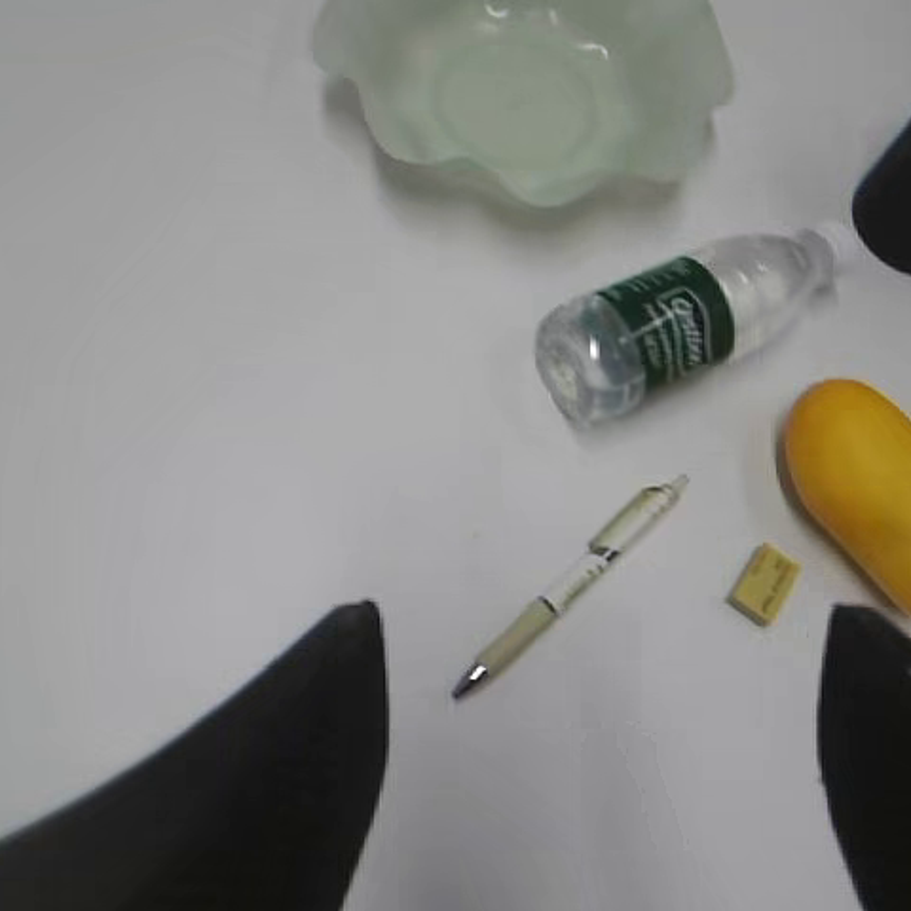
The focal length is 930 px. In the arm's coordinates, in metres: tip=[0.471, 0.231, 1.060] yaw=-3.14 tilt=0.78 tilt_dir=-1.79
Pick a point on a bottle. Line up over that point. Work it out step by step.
Bottle: pixel (691, 314)
Going straight down, the gripper lands at: (434, 759)
Gap right in the picture ≈ 0.099 m
Gap up in the picture ≈ 0.191 m
Picture right, in the arm's axes = (cos(yaw), sin(yaw)) = (cos(-3.14), sin(-3.14)) = (-1.000, -0.002)
Picture up, in the arm's axes = (-sin(yaw), cos(yaw)) = (0.002, -1.000)
Move = gap right * picture right + gap up * picture up = 0.099 * (-1.000, -0.002) + 0.191 * (0.002, -1.000) = (-0.099, -0.191) m
New position = tip + move = (0.471, 0.231) + (-0.099, -0.191) = (0.372, 0.040) m
Length of the move = sqrt((-0.099)^2 + (-0.191)^2) = 0.215 m
Lined up before moving (within 0.02 m)? 0.215 >= 0.02, so no
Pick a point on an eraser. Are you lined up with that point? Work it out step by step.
Eraser: pixel (763, 587)
Going straight down, the gripper lands at: (434, 759)
Gap right in the picture ≈ 0.144 m
Gap up in the picture ≈ 0.076 m
Picture right, in the arm's axes = (cos(yaw), sin(yaw)) = (cos(-3.14), sin(-3.14)) = (-1.000, -0.002)
Picture up, in the arm's axes = (-sin(yaw), cos(yaw)) = (0.002, -1.000)
Move = gap right * picture right + gap up * picture up = 0.144 * (-1.000, -0.002) + 0.076 * (0.002, -1.000) = (-0.144, -0.076) m
New position = tip + move = (0.471, 0.231) + (-0.144, -0.076) = (0.327, 0.155) m
Length of the move = sqrt((-0.144)^2 + (-0.076)^2) = 0.163 m
Lined up (within 0.02 m)? 0.163 >= 0.02, so no
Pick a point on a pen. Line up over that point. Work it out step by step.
Pen: pixel (650, 503)
Going straight down, the gripper lands at: (434, 759)
Gap right in the picture ≈ 0.092 m
Gap up in the picture ≈ 0.113 m
Picture right, in the arm's axes = (cos(yaw), sin(yaw)) = (cos(-3.14), sin(-3.14)) = (-1.000, -0.002)
Picture up, in the arm's axes = (-sin(yaw), cos(yaw)) = (0.002, -1.000)
Move = gap right * picture right + gap up * picture up = 0.092 * (-1.000, -0.002) + 0.113 * (0.002, -1.000) = (-0.092, -0.113) m
New position = tip + move = (0.471, 0.231) + (-0.092, -0.113) = (0.379, 0.118) m
Length of the move = sqrt((-0.092)^2 + (-0.113)^2) = 0.146 m
Lined up before moving (within 0.02 m)? 0.146 >= 0.02, so no
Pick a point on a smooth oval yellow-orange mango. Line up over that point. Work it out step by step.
Smooth oval yellow-orange mango: pixel (870, 479)
Going straight down, the gripper lands at: (434, 759)
Gap right in the picture ≈ 0.182 m
Gap up in the picture ≈ 0.120 m
Picture right, in the arm's axes = (cos(yaw), sin(yaw)) = (cos(-3.14), sin(-3.14)) = (-1.000, -0.002)
Picture up, in the arm's axes = (-sin(yaw), cos(yaw)) = (0.002, -1.000)
Move = gap right * picture right + gap up * picture up = 0.182 * (-1.000, -0.002) + 0.120 * (0.002, -1.000) = (-0.182, -0.120) m
New position = tip + move = (0.471, 0.231) + (-0.182, -0.120) = (0.289, 0.111) m
Length of the move = sqrt((-0.182)^2 + (-0.120)^2) = 0.218 m
Lined up before moving (within 0.02 m)? 0.218 >= 0.02, so no
